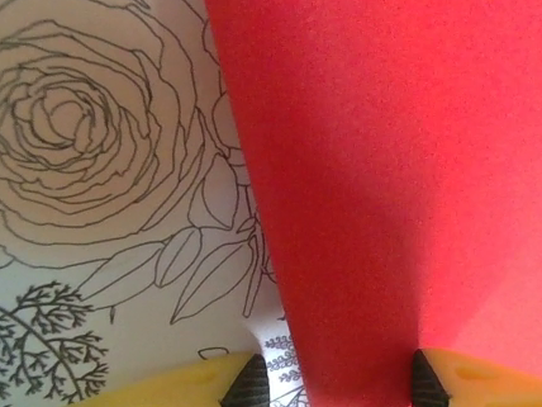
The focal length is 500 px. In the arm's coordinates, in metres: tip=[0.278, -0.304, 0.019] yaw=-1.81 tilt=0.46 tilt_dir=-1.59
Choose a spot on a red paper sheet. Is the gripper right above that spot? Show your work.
Red paper sheet: at (429, 46)
Spot straight below the gripper: (334, 368)
Error right in the image ≈ 0.018 m
Error up in the image ≈ 0.059 m
Image right, in the arm's axes = (cos(yaw), sin(yaw)) = (cos(-1.81), sin(-1.81)) = (-0.237, -0.972)
Image up, in the arm's axes = (-sin(yaw), cos(yaw)) = (0.972, -0.237)
Move = error right × image right + error up × image up = 0.018 × (-0.237, -0.972) + 0.059 × (0.972, -0.237) = (0.053, -0.031) m
New position = tip + move = (0.278, -0.304) + (0.053, -0.031) = (0.331, -0.335) m
Length of the move = √(0.053² + (-0.031)²) = 0.061 m
Lined up (within 0.02 m)? 0.061 ≥ 0.02, so no
